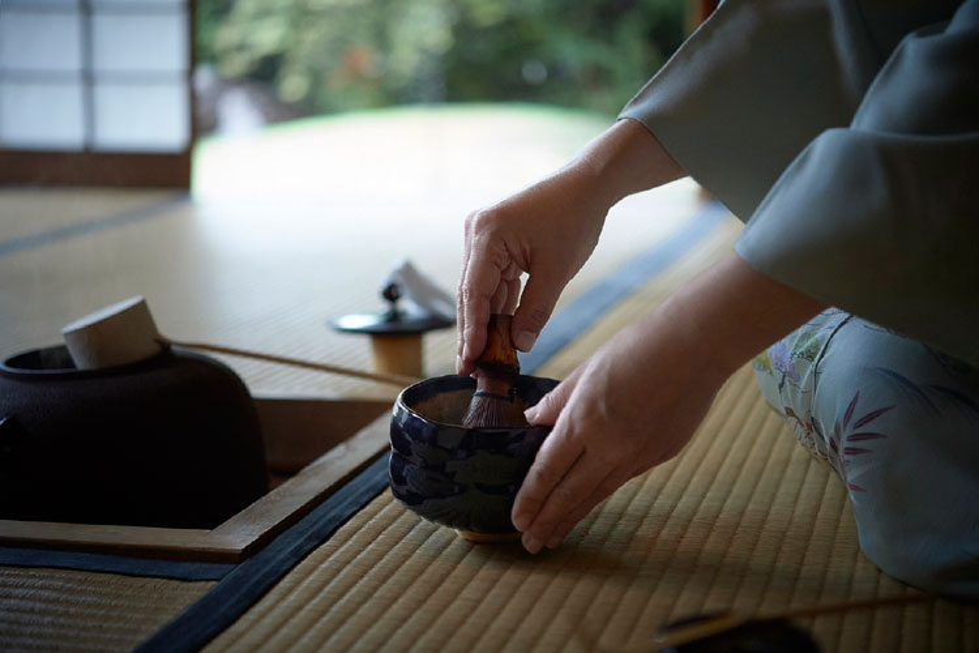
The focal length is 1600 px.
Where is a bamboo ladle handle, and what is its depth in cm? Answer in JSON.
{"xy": [145, 342], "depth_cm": 127.3}
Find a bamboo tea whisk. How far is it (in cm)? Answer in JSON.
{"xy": [496, 380], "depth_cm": 110.1}
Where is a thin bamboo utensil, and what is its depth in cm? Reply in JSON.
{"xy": [294, 362], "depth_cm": 141.2}
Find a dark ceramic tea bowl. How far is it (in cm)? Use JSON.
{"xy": [461, 455], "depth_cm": 103.0}
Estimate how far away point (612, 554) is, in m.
1.09
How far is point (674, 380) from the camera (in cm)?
96.7
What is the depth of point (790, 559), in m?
1.09
